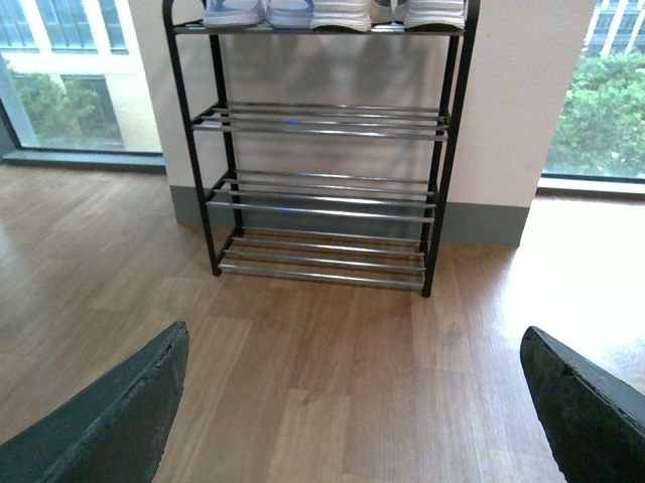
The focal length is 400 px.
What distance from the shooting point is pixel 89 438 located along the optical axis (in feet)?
0.207

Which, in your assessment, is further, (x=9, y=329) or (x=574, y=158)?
(x=574, y=158)

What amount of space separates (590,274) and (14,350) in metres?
1.270

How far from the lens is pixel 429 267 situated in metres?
0.865

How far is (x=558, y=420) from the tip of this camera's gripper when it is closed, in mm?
47

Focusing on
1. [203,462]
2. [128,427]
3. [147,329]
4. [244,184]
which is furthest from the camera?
[244,184]

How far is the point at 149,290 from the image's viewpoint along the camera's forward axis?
36.52 inches

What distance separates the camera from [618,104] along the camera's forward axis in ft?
3.688

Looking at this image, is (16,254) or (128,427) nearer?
(128,427)

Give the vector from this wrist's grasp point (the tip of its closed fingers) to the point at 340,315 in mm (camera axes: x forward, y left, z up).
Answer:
(752, -29, -124)

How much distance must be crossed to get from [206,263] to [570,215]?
1.065 m

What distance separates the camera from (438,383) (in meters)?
0.704

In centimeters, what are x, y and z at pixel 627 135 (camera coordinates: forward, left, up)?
(116.2, -89.0, 32.5)

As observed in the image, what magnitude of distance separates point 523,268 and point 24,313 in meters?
1.160

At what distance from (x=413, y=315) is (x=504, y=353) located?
187 millimetres

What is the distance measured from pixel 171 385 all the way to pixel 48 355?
0.865 meters

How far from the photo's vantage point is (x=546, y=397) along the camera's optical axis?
88mm

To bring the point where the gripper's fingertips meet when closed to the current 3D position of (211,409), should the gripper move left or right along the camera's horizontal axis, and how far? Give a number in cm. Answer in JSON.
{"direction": "left", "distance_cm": 19.5}

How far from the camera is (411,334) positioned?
802 millimetres

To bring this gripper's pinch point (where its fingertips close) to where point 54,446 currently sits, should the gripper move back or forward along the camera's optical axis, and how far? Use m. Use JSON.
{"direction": "back", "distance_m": 0.040}

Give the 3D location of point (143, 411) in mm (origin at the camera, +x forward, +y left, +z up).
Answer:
(77, 35, -32)

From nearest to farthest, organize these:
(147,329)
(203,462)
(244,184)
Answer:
(203,462), (147,329), (244,184)

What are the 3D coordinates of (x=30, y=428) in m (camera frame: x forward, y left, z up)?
(0.063, 0.046, -0.029)

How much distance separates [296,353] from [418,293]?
318 mm

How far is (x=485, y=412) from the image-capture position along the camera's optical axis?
25.82 inches

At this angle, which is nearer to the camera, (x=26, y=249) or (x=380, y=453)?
(x=380, y=453)

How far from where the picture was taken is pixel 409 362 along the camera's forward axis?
0.744m
